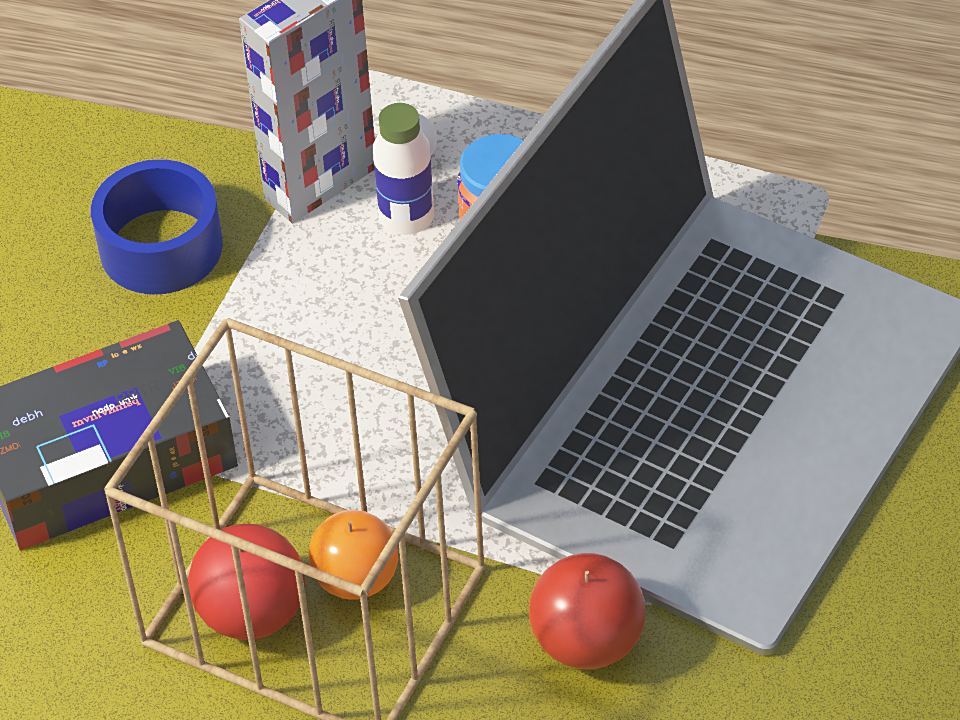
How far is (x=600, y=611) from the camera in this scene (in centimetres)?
174.5

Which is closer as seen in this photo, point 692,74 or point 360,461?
point 360,461

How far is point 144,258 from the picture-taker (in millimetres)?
1983

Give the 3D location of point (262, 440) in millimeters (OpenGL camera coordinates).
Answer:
(-157, -58, -1925)

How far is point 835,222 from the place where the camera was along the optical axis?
9.679 ft

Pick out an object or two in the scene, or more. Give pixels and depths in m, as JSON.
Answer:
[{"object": "box", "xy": [308, 99], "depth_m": 1.974}]

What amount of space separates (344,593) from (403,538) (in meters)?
0.16

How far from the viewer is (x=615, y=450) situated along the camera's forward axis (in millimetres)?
1893

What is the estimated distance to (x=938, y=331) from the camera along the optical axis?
1952 millimetres

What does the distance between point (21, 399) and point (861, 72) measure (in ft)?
4.85

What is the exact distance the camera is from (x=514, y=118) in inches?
83.34

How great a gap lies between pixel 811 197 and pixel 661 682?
45.3 cm

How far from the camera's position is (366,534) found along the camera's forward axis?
1803 millimetres

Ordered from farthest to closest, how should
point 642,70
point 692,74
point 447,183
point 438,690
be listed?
1. point 692,74
2. point 447,183
3. point 642,70
4. point 438,690

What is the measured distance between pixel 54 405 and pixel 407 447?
25.2 cm

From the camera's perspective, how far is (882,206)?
2963 mm

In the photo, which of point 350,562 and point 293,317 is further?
point 293,317

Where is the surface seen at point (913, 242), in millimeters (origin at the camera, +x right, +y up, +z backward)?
(475, 129, -2928)
